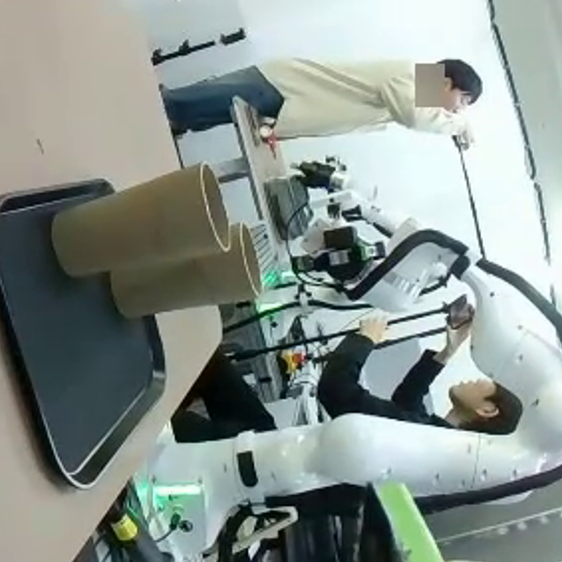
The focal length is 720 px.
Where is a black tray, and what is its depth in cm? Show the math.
Pixel: (92, 364)
Edges: (35, 190), (118, 447)
Apparent span = √((118 − 35)² + (447 − 190)²) = 270 px
True span ≈ 26.1 cm
Depth = focal length × true span ÷ apparent span = 720 × 26.1 ÷ 270 = 69.6 cm
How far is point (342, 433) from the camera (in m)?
1.028
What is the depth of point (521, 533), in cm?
357.2
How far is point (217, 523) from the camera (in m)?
1.097
